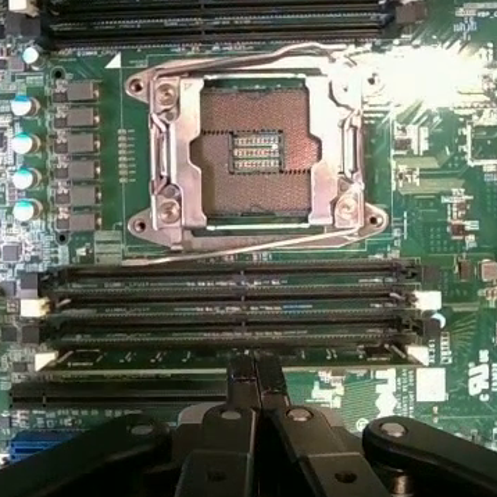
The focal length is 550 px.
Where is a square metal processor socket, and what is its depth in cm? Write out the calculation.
Pixel: (251, 150)
Edges: (151, 157), (365, 143)
Span in the image = √((365 - 151)² + (157 - 143)²) = 214 px
Physical span ≈ 8.3 cm
Depth = focal length · physical span / span in the image = 550 · 8.3 / 214 = 21.3 cm
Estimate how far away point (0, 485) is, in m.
0.082
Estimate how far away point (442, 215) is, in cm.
21.5
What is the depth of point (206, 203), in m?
0.215
